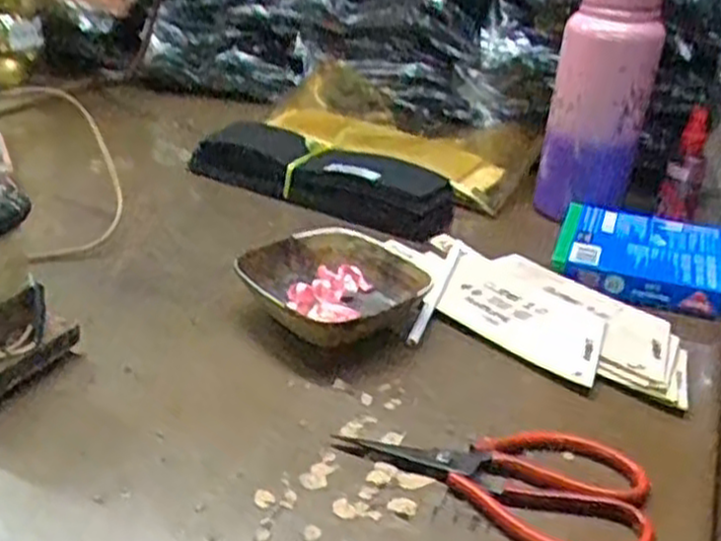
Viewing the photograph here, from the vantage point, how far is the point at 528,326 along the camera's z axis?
0.607 m

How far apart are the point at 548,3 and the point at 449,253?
312 mm

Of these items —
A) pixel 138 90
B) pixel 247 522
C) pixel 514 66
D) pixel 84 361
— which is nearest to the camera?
pixel 247 522

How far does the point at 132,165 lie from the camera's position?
1.030 meters

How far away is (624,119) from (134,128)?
0.656m

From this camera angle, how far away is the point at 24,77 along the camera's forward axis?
1.078 metres

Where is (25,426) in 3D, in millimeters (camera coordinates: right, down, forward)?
(-208, 97, 475)

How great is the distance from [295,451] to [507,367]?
7.44 inches

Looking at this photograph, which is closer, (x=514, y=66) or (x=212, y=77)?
(x=514, y=66)

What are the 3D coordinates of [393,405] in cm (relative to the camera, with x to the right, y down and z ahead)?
(2.1, 8.9, 52.0)

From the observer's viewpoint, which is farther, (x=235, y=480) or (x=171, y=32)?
(x=171, y=32)

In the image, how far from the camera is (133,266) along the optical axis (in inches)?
26.31

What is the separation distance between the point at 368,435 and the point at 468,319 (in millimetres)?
163

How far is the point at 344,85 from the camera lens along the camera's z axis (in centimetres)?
99.5

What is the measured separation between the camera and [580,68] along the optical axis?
2.377ft

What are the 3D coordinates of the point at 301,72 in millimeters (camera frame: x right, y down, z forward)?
(-81, -271, 1073)

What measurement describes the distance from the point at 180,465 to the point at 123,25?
0.820 metres

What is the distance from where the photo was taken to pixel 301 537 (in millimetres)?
415

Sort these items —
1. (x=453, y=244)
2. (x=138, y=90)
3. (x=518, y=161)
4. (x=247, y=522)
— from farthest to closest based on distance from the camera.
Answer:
(x=138, y=90) → (x=518, y=161) → (x=453, y=244) → (x=247, y=522)

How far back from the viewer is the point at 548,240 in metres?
0.809

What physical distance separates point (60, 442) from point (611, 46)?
0.556m

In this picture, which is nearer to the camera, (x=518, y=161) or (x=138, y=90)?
(x=518, y=161)

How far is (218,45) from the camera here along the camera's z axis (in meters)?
1.103
